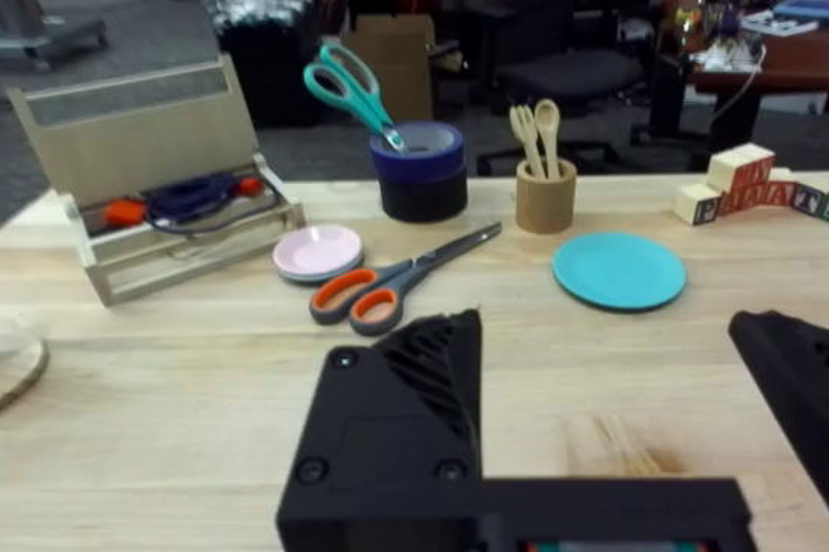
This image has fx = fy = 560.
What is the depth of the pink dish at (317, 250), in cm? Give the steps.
Real size ≈ 7.9 cm
Edge pixels: (274, 250), (360, 250)
Size in pixels = 360 - 274 = 86 px
Depth = focal length * real size / size in pixels = 560 * 7.9 / 86 = 51.4 cm
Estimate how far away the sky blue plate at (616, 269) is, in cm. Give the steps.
Real size ≈ 11.5 cm
Edge pixels: (553, 271), (685, 271)
Size in pixels = 685 - 553 = 132 px
Depth = focal length * real size / size in pixels = 560 * 11.5 / 132 = 48.8 cm
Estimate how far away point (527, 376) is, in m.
0.405
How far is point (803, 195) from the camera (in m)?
0.580
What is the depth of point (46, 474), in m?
0.345
